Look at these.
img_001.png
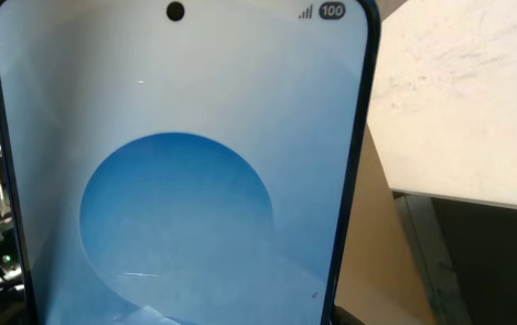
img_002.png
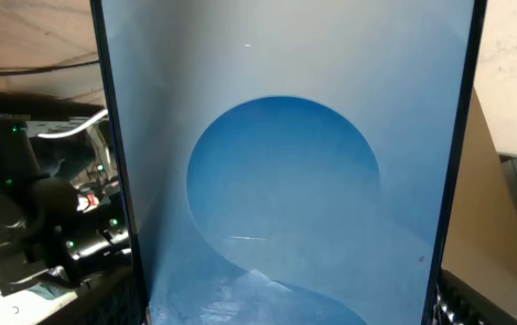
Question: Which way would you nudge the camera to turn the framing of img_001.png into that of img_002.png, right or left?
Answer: left

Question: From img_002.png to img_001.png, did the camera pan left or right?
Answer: right

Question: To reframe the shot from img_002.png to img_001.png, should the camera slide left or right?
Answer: right

